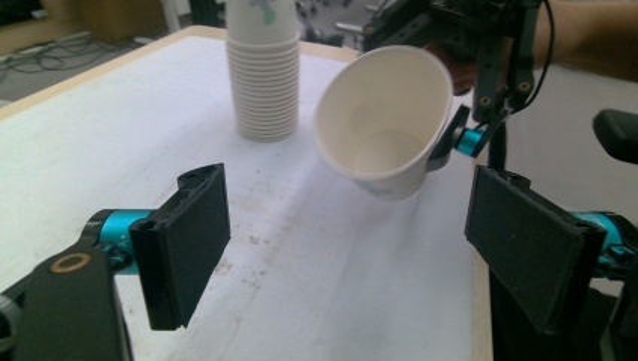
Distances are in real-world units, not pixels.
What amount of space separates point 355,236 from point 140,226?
0.689ft

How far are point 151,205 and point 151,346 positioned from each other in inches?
4.88

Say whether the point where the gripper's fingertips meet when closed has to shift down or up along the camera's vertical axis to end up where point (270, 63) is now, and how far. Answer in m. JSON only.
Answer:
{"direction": "up", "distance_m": 0.116}

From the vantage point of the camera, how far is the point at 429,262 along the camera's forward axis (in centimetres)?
24.7

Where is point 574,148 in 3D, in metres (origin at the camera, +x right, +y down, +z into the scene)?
(1.188, -0.150, 1.510)

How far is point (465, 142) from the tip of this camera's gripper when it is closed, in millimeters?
110

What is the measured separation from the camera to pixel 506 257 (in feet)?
0.29

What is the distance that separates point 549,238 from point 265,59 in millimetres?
278

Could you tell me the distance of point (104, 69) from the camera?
0.48m

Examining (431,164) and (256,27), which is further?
(256,27)

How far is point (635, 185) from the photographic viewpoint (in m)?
1.31

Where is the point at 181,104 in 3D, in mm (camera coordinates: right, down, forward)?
(-174, -96, 410)

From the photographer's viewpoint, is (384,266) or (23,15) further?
(23,15)

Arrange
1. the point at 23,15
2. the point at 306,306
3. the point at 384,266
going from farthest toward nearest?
the point at 23,15 > the point at 384,266 > the point at 306,306

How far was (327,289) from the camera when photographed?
227mm

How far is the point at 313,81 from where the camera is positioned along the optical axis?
1.560ft

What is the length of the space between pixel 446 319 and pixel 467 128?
0.12 m

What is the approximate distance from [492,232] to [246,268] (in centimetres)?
18.2

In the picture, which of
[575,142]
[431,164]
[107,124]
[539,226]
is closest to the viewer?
[539,226]

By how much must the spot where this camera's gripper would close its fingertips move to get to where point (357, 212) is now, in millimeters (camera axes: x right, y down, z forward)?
(23, 21, 169)

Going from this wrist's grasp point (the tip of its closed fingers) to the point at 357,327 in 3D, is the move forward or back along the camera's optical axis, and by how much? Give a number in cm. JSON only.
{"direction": "forward", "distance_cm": 9.4}

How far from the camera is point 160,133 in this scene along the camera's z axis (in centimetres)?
36.1

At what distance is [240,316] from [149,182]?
162 millimetres

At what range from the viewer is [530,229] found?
79 millimetres

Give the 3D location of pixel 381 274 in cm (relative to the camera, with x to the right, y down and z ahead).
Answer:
(4.5, 6.9, 23.8)

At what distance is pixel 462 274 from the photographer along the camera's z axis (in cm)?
24.1
